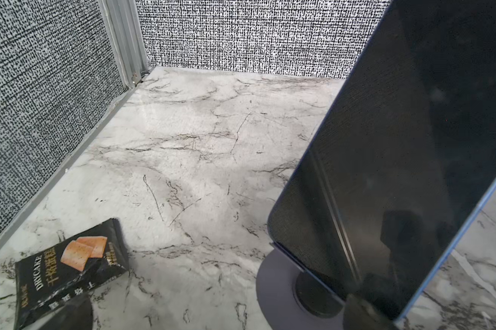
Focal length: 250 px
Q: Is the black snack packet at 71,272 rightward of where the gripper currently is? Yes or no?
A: no
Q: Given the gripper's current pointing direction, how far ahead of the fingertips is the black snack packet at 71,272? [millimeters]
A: 61
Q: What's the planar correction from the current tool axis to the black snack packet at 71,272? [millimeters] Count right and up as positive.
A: [-98, -54]
